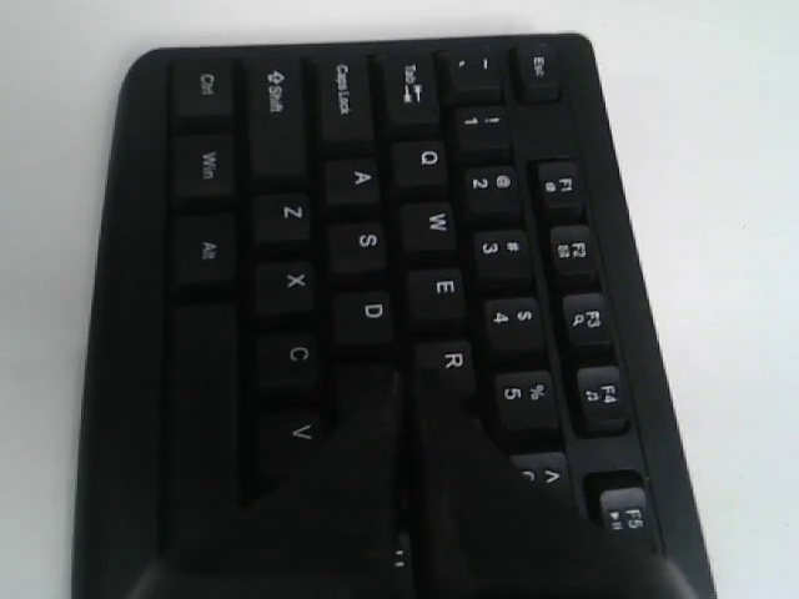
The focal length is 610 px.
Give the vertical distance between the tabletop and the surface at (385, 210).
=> ~0.019 meters
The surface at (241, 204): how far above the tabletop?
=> ~0.019 meters
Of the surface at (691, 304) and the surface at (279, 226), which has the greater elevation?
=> The surface at (279, 226)
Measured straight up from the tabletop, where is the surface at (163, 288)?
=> ~0.016 meters
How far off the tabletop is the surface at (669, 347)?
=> ~0.000 meters
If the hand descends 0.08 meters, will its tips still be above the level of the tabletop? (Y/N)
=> N
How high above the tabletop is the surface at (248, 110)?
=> ~0.019 meters
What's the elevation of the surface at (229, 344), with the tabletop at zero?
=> ~0.020 meters
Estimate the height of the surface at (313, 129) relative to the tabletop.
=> ~0.019 meters
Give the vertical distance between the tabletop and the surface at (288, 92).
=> ~0.021 meters
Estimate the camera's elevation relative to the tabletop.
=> ~0.171 meters
